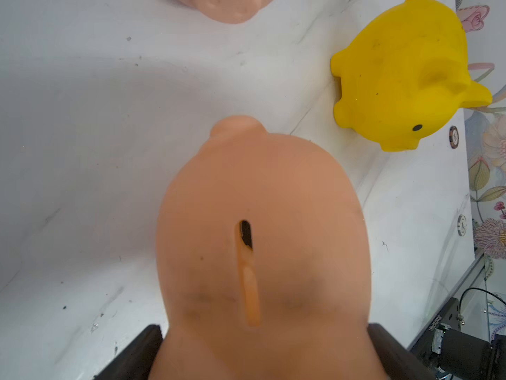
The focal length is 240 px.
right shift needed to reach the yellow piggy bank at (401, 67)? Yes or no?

Yes.

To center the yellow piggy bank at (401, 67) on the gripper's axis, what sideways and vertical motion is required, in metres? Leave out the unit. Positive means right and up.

0.108, 0.095

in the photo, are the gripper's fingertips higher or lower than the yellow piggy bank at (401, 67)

Lower.

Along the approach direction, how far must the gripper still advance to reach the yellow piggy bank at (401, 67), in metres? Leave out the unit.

0.148

